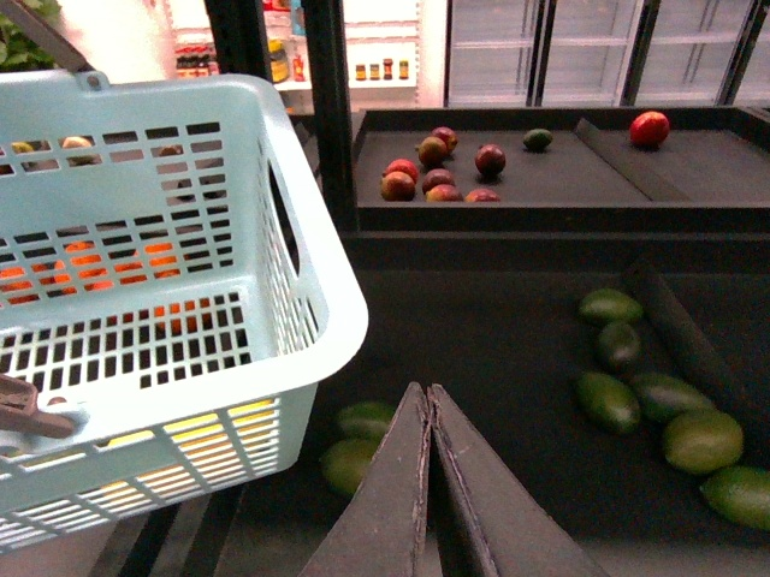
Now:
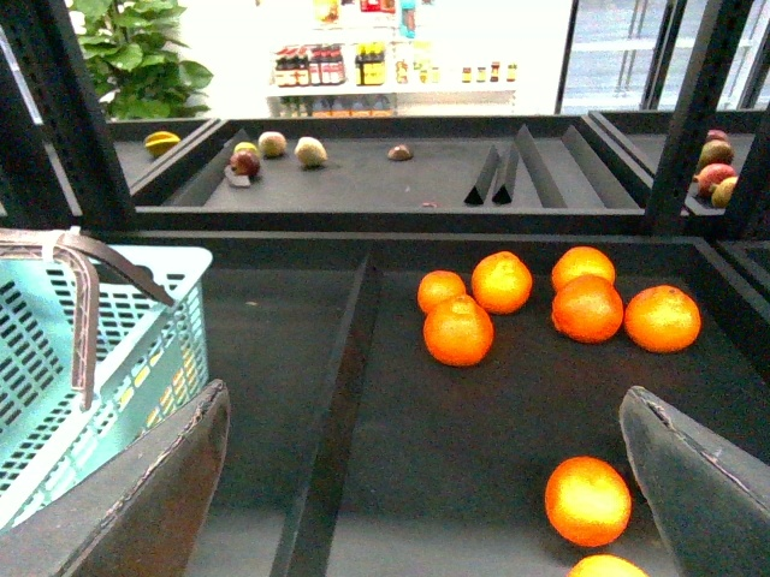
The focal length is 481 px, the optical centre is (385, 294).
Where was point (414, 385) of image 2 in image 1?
hidden
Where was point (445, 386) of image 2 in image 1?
hidden
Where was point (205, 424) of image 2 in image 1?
on the gripper
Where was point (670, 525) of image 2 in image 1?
on the gripper
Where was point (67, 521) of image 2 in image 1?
on the gripper
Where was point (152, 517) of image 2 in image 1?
on the gripper
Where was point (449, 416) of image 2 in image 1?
hidden
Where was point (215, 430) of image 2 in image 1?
on the gripper
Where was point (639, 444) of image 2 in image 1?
on the gripper
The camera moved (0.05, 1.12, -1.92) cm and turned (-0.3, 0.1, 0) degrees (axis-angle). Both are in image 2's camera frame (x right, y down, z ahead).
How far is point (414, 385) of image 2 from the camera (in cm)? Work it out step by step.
Match in image 1: hidden, so can't triangulate
Depth ≈ 65.9 cm
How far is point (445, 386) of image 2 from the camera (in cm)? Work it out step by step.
Match in image 1: hidden, so can't triangulate
Depth ≈ 65.4 cm
